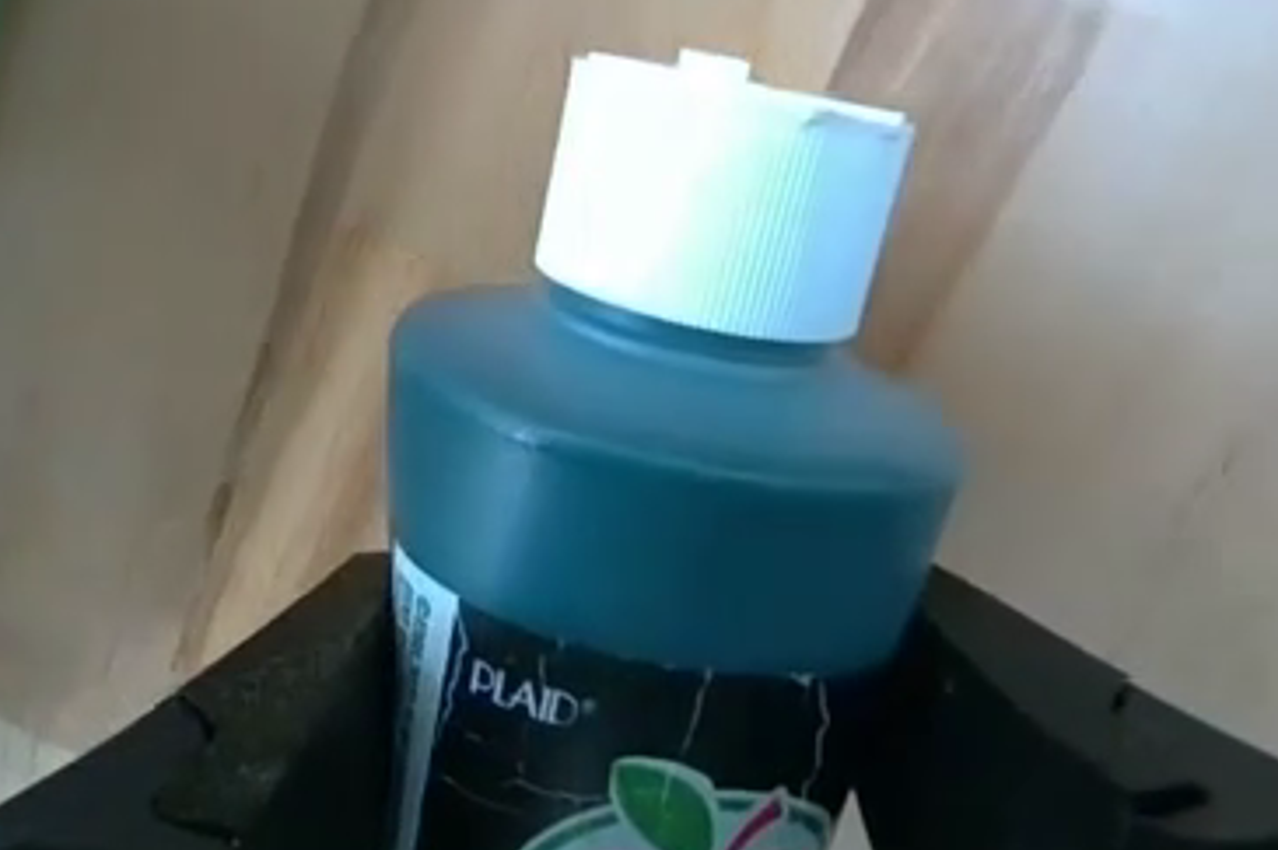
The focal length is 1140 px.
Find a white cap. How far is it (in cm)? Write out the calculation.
Position in the image: (723, 187)
Opposite edges: (554, 161), (884, 227)
Apparent span = sqrt((884 - 554)^2 + (227 - 161)^2) = 337 px
True span: about 2.6 cm
Distance from the camera = focal length * true span / apparent span = 1140 * 2.6 / 337 = 8.8 cm
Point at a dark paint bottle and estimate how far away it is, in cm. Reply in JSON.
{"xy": [677, 484], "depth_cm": 7.6}
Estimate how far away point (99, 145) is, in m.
0.14
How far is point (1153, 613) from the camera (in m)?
0.13
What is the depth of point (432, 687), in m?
0.09
